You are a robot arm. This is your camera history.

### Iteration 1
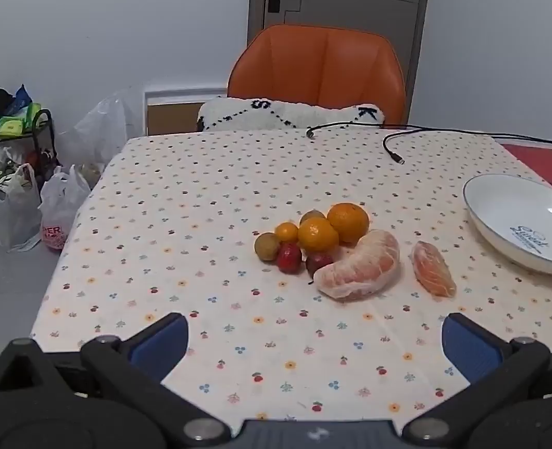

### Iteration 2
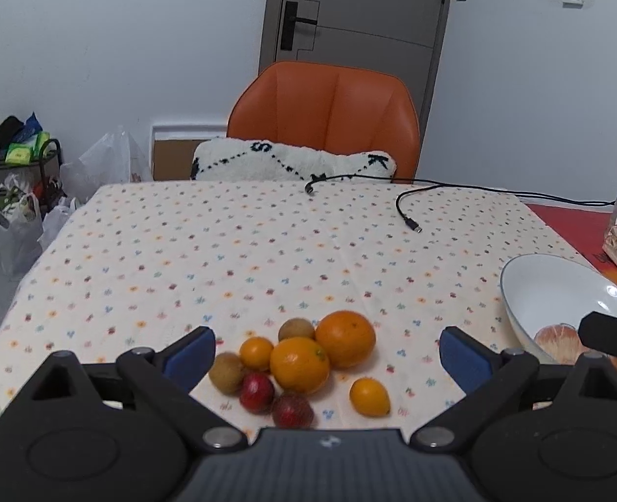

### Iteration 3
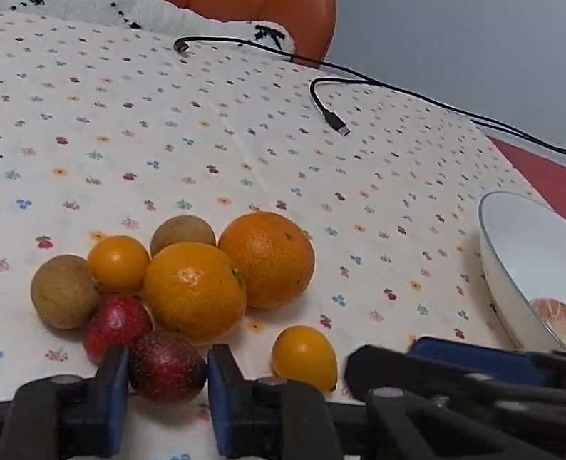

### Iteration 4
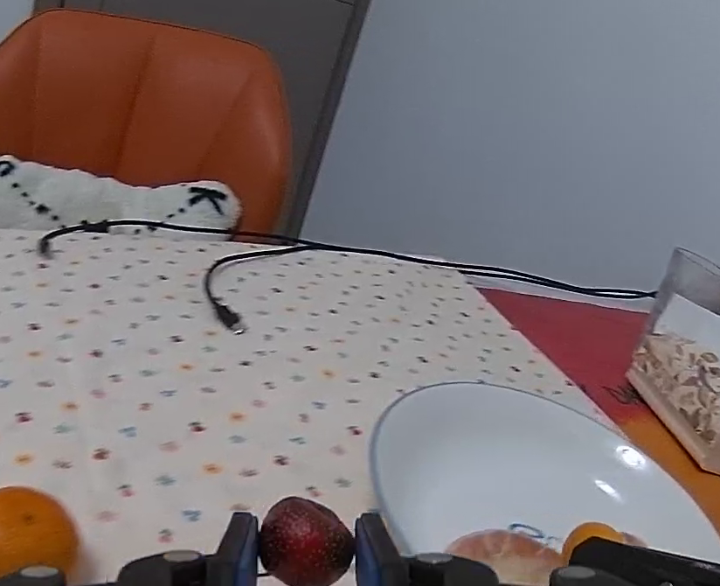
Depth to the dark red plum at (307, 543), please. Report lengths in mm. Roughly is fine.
138 millimeters.

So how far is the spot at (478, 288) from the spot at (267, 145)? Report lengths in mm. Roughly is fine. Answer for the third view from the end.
607 millimeters.

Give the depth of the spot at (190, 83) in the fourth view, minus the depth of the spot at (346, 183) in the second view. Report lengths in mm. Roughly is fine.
277 millimeters.

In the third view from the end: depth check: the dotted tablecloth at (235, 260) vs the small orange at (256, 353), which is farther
The dotted tablecloth.

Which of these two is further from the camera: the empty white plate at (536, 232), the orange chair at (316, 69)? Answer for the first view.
The orange chair.

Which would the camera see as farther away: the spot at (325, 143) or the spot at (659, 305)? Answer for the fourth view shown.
The spot at (325, 143).

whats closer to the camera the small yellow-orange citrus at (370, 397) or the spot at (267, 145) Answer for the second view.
The small yellow-orange citrus at (370, 397).

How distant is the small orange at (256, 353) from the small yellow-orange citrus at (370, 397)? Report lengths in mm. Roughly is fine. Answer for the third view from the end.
78 millimeters.

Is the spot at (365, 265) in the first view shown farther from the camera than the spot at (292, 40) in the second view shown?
No.

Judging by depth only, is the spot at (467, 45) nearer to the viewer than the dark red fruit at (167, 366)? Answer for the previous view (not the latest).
No.

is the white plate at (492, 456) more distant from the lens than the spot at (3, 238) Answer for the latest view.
No.

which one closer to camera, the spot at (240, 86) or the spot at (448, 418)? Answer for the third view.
The spot at (448, 418).

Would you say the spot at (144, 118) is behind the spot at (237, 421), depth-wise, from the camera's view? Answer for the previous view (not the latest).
Yes.

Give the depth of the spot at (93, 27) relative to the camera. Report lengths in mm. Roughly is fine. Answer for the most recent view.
805 millimeters.

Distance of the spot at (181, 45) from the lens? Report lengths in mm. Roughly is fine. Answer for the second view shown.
1357 millimeters.

